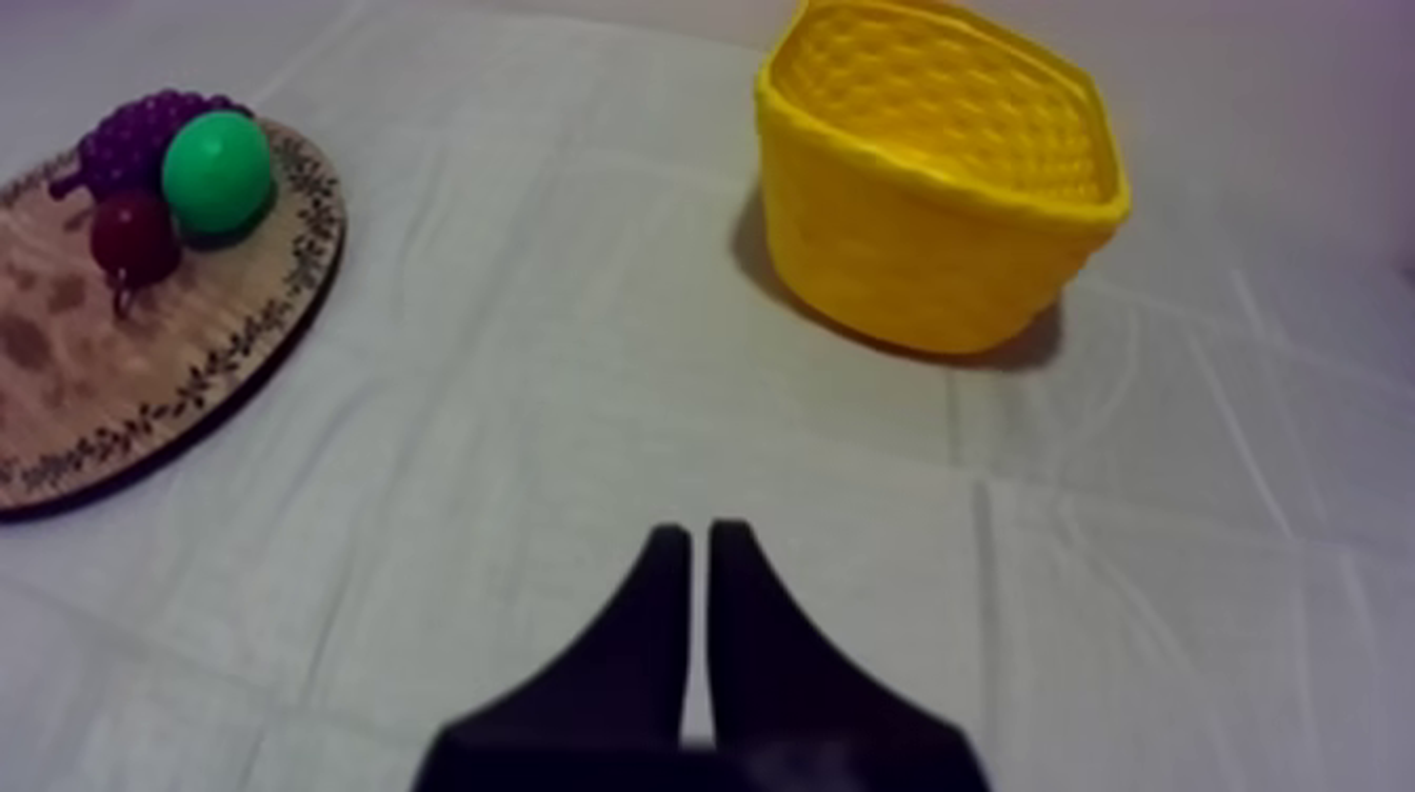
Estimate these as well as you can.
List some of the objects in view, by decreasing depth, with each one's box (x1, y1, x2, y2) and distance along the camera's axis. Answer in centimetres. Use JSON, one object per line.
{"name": "purple grape bunch", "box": [48, 88, 253, 202], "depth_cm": 35.0}
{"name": "green ball", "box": [162, 112, 274, 236], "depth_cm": 33.8}
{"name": "dark red cherry", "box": [91, 192, 181, 295], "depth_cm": 31.9}
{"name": "yellow basket", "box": [756, 0, 1131, 354], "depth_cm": 31.5}
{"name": "round wooden board", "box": [0, 120, 345, 520], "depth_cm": 28.6}

